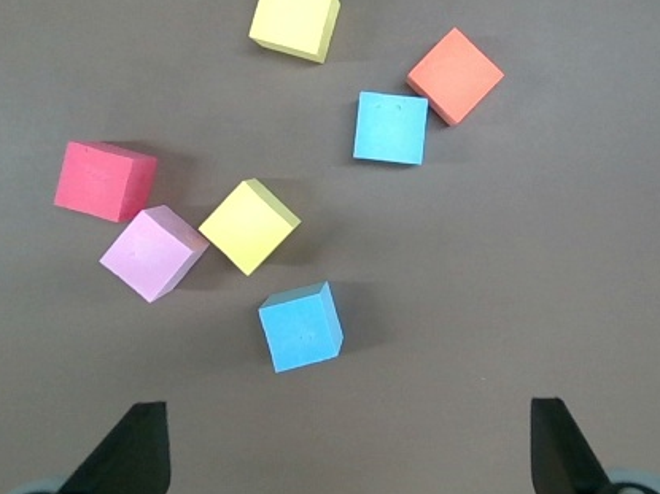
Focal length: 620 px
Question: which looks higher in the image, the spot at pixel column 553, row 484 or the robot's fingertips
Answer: The robot's fingertips are higher in the image.

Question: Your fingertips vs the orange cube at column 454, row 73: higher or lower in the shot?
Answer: In the shot, the fingertips appear lower than the orange cube at column 454, row 73.

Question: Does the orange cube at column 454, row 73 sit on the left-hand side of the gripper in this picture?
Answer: No

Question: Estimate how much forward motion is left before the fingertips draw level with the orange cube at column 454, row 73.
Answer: 39.2 cm from the fingertips.

